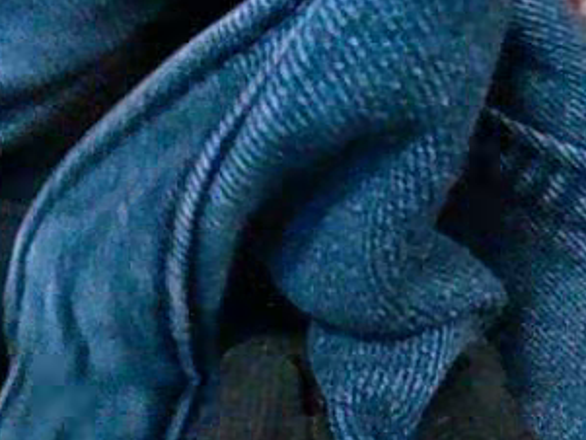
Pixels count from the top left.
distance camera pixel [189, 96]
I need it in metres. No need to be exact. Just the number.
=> 0.09
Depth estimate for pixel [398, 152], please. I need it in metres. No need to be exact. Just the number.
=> 0.07
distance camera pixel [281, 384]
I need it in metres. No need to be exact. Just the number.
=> 0.07
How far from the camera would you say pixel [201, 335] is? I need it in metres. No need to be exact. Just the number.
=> 0.09
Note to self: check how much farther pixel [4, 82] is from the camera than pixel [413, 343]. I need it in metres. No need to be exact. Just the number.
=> 0.03
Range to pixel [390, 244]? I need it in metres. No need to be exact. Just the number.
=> 0.07
